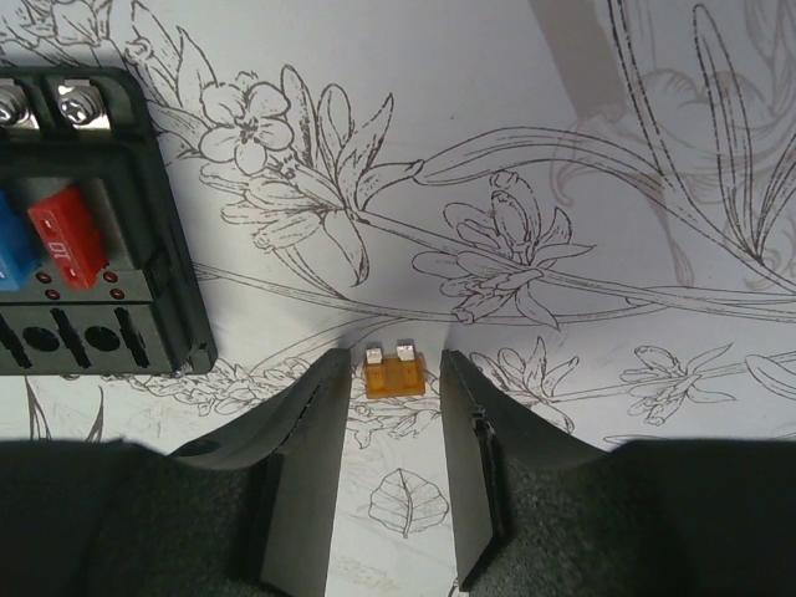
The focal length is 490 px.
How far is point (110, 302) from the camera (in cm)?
11.4
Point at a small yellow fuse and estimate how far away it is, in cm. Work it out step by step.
Location: (391, 376)
Edge pixels: (365, 373), (423, 368)
Apparent span = √((423 - 365)² + (373 - 368)²) = 58 px
Actual span ≈ 1.8 cm
Distance from the camera = focal length × actual span / apparent span = 490 × 1.8 / 58 = 15.2 cm
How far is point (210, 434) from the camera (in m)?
0.081
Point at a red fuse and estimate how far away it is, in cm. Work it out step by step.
Location: (62, 220)
Edge pixels: (50, 197), (94, 283)
Apparent span = √((94 - 50)² + (283 - 197)²) = 97 px
Actual span ≈ 1.9 cm
Distance from the camera = focal length × actual span / apparent span = 490 × 1.9 / 97 = 9.6 cm
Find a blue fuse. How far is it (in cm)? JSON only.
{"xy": [18, 258], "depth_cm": 9.9}
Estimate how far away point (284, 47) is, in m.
0.100
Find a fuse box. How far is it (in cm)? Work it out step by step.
Location: (101, 299)
Edge pixels: (106, 68), (108, 373)
Apparent span = √((108 - 106)² + (373 - 68)²) = 305 px
Actual span ≈ 7.3 cm
Distance from the camera = focal length × actual span / apparent span = 490 × 7.3 / 305 = 11.7 cm
